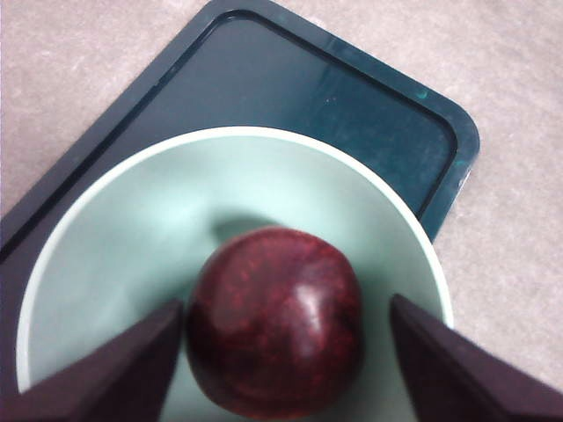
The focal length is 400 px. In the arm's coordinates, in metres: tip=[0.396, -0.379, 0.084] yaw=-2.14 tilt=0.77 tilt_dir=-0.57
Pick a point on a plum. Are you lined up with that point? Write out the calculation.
Plum: pixel (274, 329)
Spot straight below the gripper: (291, 307)
Gap right in the picture ≈ -0.004 m
Gap up in the picture ≈ -0.009 m
Picture right, in the arm's axes = (cos(yaw), sin(yaw)) = (cos(-2.14), sin(-2.14)) = (-0.539, -0.842)
Picture up, in the arm's axes = (-sin(yaw), cos(yaw)) = (0.842, -0.539)
Move = gap right × picture right + gap up × picture up = -0.004 × (-0.539, -0.842) + (-0.009) × (0.842, -0.539) = (-0.005, 0.008) m
New position = tip + move = (0.396, -0.379) + (-0.005, 0.008) = (0.391, -0.371) m
Distance to move = √((-0.005)² + 0.008²) = 0.009 m
Lined up (within 0.02 m)? 0.009 < 0.02, so yes
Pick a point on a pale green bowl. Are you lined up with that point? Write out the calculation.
Pale green bowl: pixel (115, 229)
Spot straight below the gripper: (291, 307)
Gap right in the picture ≈ -0.061 m
Gap up in the picture ≈ 0.029 m
Picture right, in the arm's axes = (cos(yaw), sin(yaw)) = (cos(-2.14), sin(-2.14)) = (-0.539, -0.842)
Picture up, in the arm's axes = (-sin(yaw), cos(yaw)) = (0.842, -0.539)
Move = gap right × picture right + gap up × picture up = -0.061 × (-0.539, -0.842) + 0.029 × (0.842, -0.539) = (0.057, 0.036) m
New position = tip + move = (0.396, -0.379) + (0.057, 0.036) = (0.453, -0.343) m
Distance to move = √(0.057² + 0.036²) = 0.067 m
Lined up (within 0.02 m)? 0.067 ≥ 0.02, so no
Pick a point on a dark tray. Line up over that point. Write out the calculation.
Dark tray: pixel (263, 80)
Spot straight below the gripper: (291, 307)
Gap right in the picture ≈ -0.013 m
Gap up in the picture ≈ 0.127 m
Picture right, in the arm's axes = (cos(yaw), sin(yaw)) = (cos(-2.14), sin(-2.14)) = (-0.539, -0.842)
Picture up, in the arm's axes = (-sin(yaw), cos(yaw)) = (0.842, -0.539)
Move = gap right × picture right + gap up × picture up = -0.013 × (-0.539, -0.842) + 0.127 × (0.842, -0.539) = (0.114, -0.058) m
New position = tip + move = (0.396, -0.379) + (0.114, -0.058) = (0.510, -0.437) m
Distance to move = √(0.114² + (-0.058)²) = 0.128 m
Lined up already (within 0.02 m)? 0.128 ≥ 0.02, so no
